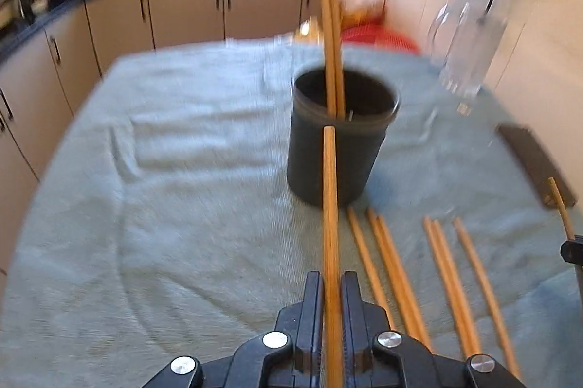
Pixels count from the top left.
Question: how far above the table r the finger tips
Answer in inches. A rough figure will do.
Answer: I'd estimate 4 inches.

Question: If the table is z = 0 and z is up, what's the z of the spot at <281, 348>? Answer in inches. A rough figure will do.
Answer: Its height is 5 inches.

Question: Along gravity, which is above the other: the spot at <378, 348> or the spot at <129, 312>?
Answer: The spot at <378, 348> is higher.

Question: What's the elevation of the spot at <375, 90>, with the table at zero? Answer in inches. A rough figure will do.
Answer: Its height is 4 inches.

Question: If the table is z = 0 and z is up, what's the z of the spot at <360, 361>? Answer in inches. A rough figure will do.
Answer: It's 5 inches up.

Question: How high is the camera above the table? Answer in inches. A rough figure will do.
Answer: The camera is at 8 inches.

